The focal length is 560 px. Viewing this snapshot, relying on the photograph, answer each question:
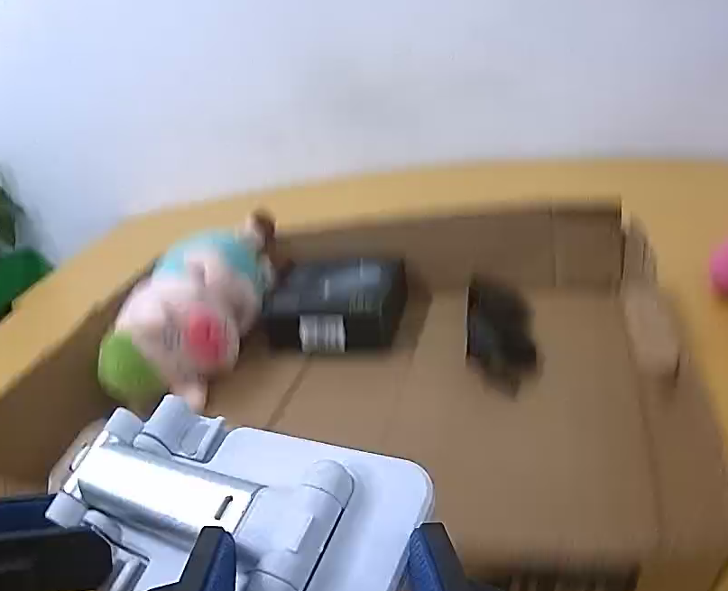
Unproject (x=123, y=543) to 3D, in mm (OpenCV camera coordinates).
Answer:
(-69, 69, 136)

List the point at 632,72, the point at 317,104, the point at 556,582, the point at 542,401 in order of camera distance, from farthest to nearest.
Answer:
the point at 317,104 > the point at 632,72 > the point at 542,401 > the point at 556,582

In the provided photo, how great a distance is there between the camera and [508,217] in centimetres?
46.5

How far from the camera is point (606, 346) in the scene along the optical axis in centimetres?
38.4

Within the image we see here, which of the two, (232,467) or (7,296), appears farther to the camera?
(7,296)

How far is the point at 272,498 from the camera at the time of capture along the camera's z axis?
0.407 feet

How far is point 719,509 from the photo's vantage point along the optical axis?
16.7 centimetres

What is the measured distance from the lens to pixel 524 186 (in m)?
0.771

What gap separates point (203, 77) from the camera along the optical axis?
3.194 ft

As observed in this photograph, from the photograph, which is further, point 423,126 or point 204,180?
point 204,180

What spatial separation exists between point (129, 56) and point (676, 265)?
3.327 feet

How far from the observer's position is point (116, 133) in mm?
1066

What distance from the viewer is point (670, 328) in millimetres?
276

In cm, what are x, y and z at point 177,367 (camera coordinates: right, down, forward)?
(-14.3, 5.3, 40.5)

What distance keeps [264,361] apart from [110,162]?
2.869 feet

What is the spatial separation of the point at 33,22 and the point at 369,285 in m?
1.080

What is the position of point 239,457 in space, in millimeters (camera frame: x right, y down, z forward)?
(-34, 44, 144)

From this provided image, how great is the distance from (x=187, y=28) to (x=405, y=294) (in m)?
0.761

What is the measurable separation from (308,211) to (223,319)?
1.495 ft

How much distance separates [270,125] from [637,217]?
66.5 centimetres

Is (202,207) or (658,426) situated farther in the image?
(202,207)

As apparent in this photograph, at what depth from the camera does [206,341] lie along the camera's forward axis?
40.2 centimetres

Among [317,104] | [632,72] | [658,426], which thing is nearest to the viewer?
[658,426]
